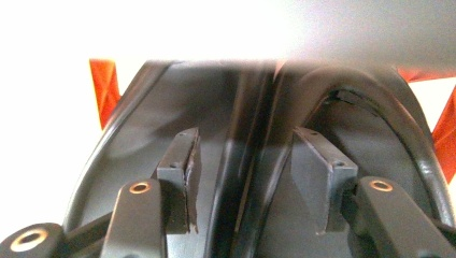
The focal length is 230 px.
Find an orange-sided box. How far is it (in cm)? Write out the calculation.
Location: (104, 89)
Edges: (95, 94), (119, 90)
Span in the image = sqrt((119 - 95)**2 + (94 - 90)**2) = 24 px
Physical span ~ 1.7 cm
Distance from the camera = focal length * physical span / span in the image = 230 * 1.7 / 24 = 16.3 cm
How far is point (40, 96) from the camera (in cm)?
23.2
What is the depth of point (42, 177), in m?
0.189
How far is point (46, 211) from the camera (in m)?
0.176
